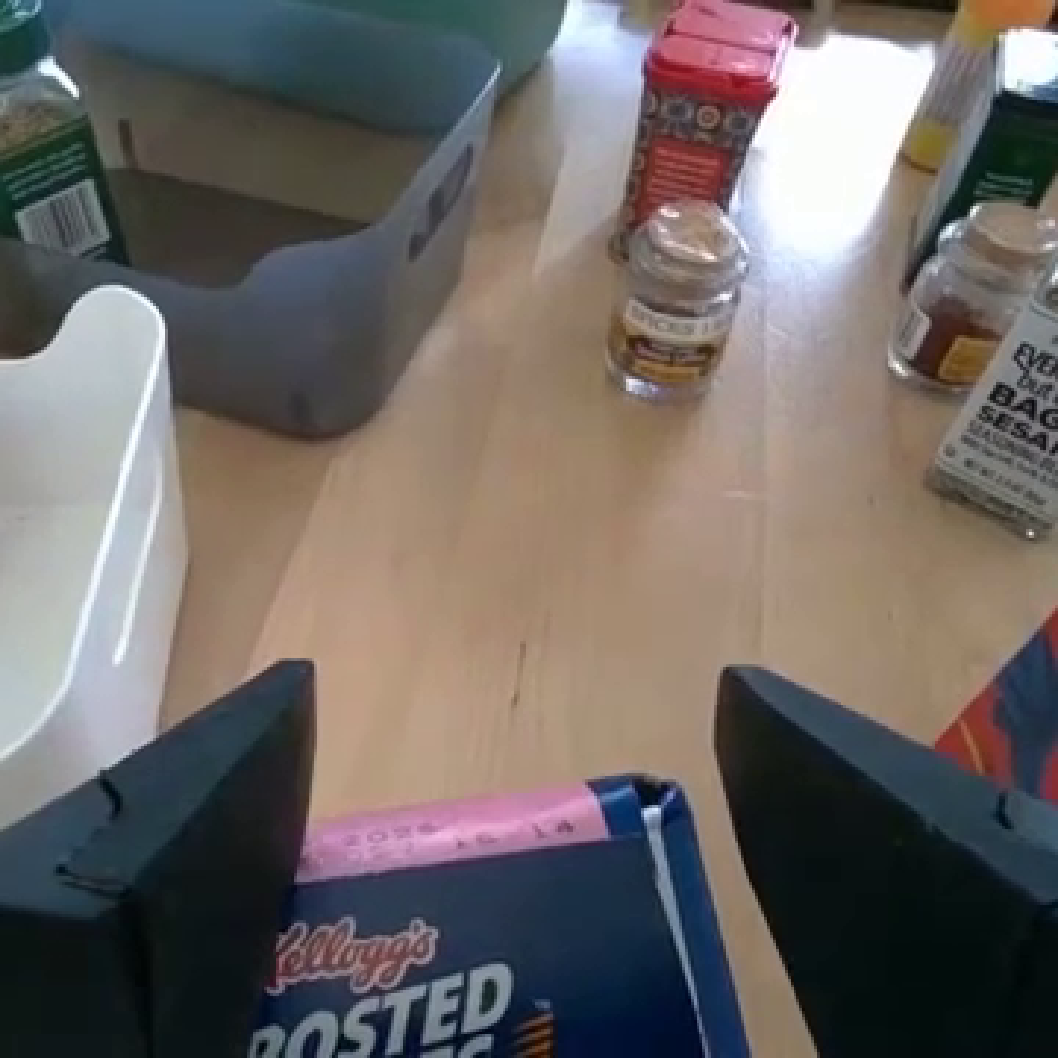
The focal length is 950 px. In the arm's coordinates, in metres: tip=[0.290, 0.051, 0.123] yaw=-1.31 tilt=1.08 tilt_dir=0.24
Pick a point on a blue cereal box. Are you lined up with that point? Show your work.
Blue cereal box: pixel (477, 941)
Spot straight below the gripper: (451, 1028)
Gap right in the picture ≈ -0.005 m, after correcting for the viewing angle (in raw pixels, the point is right of the landing spot)
Gap up in the picture ≈ -0.025 m, after correcting for the viewing angle (in raw pixels, the point is above the landing spot)
Picture right, in the arm's axes = (cos(yaw), sin(yaw)) = (cos(-1.31), sin(-1.31)) = (0.258, -0.966)
Picture up, in the arm's axes = (-sin(yaw), cos(yaw)) = (0.966, 0.258)
Move = gap right · picture right + gap up · picture up = -0.005 · (0.258, -0.966) + (-0.025) · (0.966, 0.258) = (-0.025, -0.002) m
Goal = tip + move = (0.290, 0.051) + (-0.025, -0.002) = (0.265, 0.049) m
Length of the move = √((-0.025)² + (-0.002)²) = 0.025 m
Lined up (within 0.02 m)? 0.025 ≥ 0.02, so no
